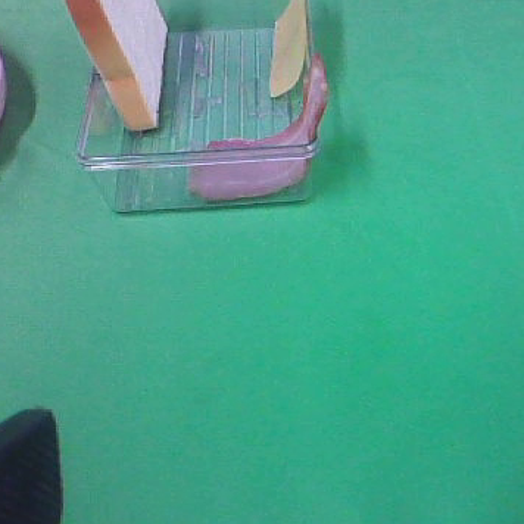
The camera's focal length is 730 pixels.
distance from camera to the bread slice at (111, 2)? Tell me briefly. I'd say 41.6 centimeters.
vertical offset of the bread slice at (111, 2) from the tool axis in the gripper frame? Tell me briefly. Estimate: 6.8 centimeters up.
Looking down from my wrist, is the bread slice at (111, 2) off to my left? Yep.
